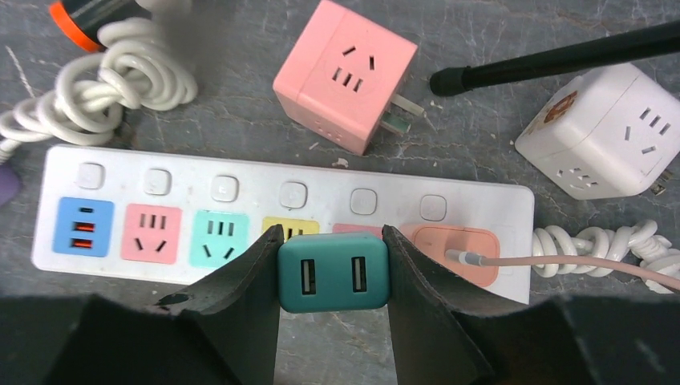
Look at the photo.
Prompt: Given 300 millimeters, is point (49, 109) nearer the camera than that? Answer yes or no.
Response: yes

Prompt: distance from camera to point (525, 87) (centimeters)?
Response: 24.1 centimeters

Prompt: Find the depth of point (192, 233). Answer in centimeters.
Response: 20.6 centimeters

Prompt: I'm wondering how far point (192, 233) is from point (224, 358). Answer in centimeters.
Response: 15.5 centimeters

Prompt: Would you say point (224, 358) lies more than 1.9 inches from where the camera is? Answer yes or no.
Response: yes

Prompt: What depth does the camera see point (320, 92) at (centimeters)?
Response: 18.2 centimeters

